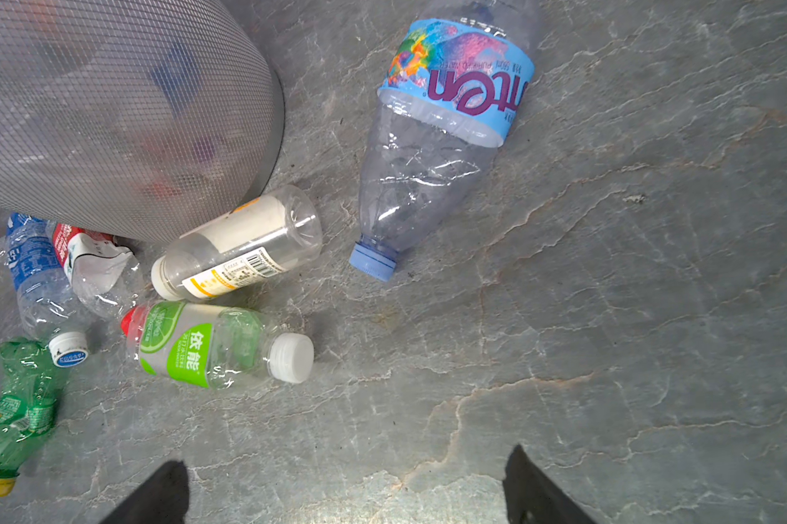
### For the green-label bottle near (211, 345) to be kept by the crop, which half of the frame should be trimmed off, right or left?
right

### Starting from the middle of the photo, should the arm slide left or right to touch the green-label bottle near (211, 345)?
left

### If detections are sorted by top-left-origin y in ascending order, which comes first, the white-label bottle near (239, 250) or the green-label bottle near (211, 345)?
the white-label bottle

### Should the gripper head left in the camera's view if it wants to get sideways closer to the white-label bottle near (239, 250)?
yes

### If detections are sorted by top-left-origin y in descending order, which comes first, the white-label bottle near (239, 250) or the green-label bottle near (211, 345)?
the green-label bottle

